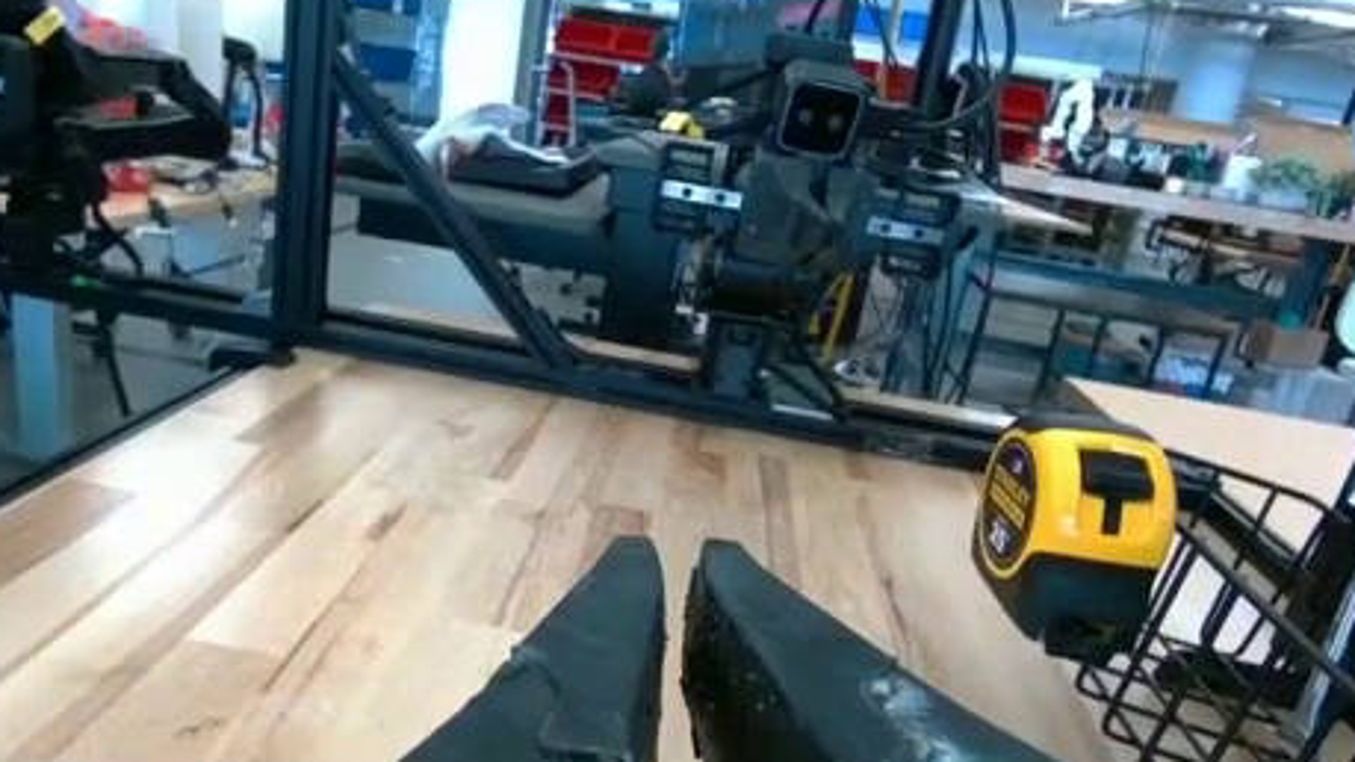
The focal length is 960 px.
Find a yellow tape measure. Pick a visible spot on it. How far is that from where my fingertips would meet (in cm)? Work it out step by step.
Where the fingertips would meet: at (677, 584), depth ≈ 10.9 cm
Yellow tape measure: at (1076, 530), depth ≈ 36.3 cm
Ahead = object depth − fingertip depth = 36.3 − 10.9 = 25.4 cm
Right of the fingertips ≈ 17.7 cm
Down from the fingertips ≈ 2.3 cm
Distance = √(ahead² + right² + down²) = √(25.4² + 17.7² + 2.3²) = 31.0 cm
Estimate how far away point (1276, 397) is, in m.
2.687
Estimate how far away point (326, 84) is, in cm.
71.9
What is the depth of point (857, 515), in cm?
62.8
